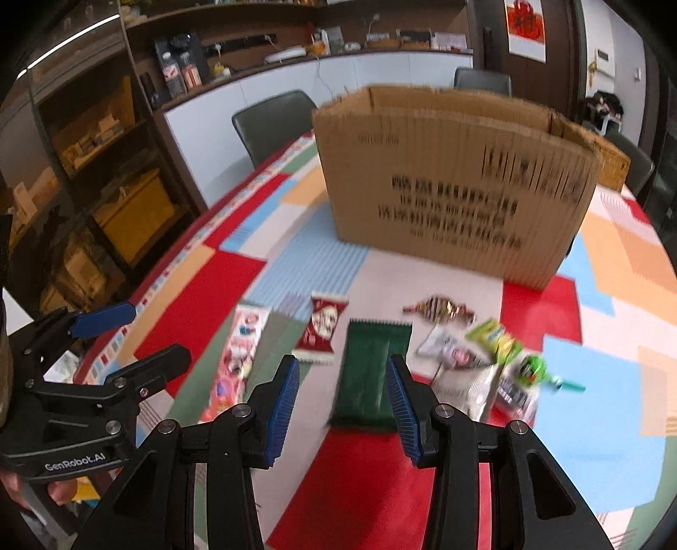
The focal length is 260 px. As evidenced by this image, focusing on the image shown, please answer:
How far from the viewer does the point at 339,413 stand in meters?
0.167

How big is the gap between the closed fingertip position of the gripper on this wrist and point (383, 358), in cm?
6.6

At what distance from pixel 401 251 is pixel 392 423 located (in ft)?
0.536

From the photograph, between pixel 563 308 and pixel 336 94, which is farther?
pixel 336 94

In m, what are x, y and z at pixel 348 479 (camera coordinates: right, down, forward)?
(0.004, 0.127, 0.144)

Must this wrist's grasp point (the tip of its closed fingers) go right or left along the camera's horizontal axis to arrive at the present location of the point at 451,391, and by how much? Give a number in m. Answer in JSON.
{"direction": "right", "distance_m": 0.066}

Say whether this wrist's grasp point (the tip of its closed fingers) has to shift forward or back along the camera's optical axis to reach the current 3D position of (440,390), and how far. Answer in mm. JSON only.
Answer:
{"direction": "forward", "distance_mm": 26}

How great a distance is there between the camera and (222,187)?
0.940m

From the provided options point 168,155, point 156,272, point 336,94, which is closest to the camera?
point 156,272

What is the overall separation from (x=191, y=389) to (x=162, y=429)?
171 mm

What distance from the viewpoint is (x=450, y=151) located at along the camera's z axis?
150mm

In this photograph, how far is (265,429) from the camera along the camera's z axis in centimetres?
7.1

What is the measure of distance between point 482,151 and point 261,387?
0.186 metres

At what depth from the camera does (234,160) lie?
93.2 centimetres

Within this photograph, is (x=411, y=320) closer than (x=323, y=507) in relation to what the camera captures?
No

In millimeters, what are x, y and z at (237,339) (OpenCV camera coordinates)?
(-95, 43, 219)

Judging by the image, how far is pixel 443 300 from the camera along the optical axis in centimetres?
19.9

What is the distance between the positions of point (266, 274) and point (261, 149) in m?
0.658

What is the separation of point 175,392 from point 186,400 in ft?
0.056

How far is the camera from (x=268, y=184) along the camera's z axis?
416 mm

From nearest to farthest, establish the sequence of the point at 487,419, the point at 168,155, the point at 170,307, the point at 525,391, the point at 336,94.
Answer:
1. the point at 487,419
2. the point at 525,391
3. the point at 170,307
4. the point at 168,155
5. the point at 336,94

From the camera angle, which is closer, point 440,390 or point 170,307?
point 440,390

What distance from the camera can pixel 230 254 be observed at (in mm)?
311

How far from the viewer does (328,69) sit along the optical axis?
1.196 metres

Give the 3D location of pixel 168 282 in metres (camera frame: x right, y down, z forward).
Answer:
(-0.240, -0.013, 0.302)

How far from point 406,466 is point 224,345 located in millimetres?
189

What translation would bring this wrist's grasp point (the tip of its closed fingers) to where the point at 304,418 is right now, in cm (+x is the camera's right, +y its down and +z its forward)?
(-2.9, 5.8, 4.8)
